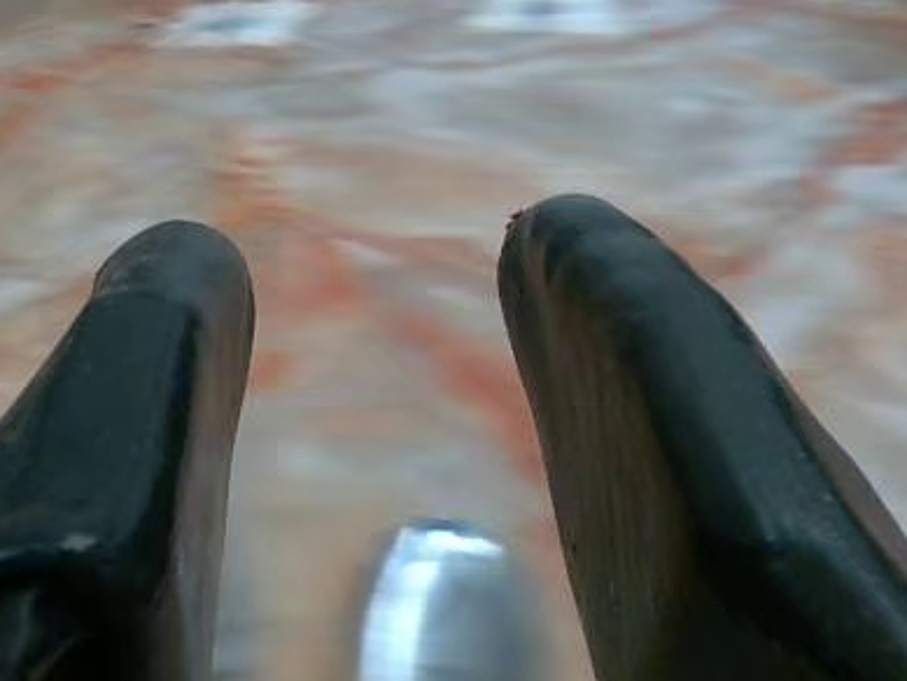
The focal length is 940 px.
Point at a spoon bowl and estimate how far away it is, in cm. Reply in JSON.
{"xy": [441, 651], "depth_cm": 18.6}
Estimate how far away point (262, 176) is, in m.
0.404
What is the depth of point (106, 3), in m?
0.746
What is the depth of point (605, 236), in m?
0.083
